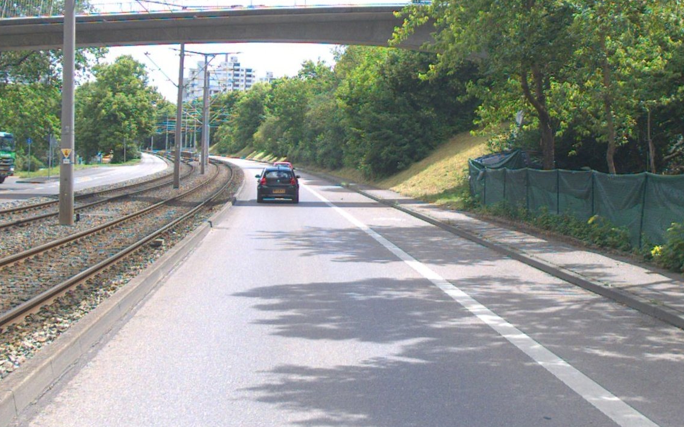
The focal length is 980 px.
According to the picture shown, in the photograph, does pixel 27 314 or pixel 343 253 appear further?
pixel 343 253

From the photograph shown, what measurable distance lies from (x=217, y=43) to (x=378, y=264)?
26714 millimetres

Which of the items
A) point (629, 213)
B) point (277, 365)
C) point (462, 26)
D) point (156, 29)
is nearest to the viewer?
point (277, 365)

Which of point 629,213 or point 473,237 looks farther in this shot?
point 473,237

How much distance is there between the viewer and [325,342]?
9.08m

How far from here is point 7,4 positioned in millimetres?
47533

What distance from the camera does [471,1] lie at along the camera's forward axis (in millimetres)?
22738

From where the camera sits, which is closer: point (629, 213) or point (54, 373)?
point (54, 373)

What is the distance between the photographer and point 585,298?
1236 cm

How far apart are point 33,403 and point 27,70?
44.8 meters

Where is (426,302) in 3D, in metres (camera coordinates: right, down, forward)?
(1.01, 1.02, 11.76)

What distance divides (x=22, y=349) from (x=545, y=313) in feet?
18.7

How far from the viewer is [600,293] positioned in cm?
1284

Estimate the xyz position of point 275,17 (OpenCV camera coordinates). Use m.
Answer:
(-2.72, -7.62, 39.51)

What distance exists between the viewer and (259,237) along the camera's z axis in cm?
2236

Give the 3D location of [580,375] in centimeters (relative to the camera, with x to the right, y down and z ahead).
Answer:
(185, 120, 765)

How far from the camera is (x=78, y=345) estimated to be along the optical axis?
7.92 m

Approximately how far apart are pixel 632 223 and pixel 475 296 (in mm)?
6115

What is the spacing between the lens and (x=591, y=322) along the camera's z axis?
10477mm

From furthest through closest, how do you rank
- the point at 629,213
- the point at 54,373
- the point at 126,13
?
the point at 126,13 > the point at 629,213 > the point at 54,373

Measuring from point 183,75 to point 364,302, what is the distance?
1733 inches

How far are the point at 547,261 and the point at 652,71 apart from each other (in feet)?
40.2

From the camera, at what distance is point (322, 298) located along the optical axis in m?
12.1
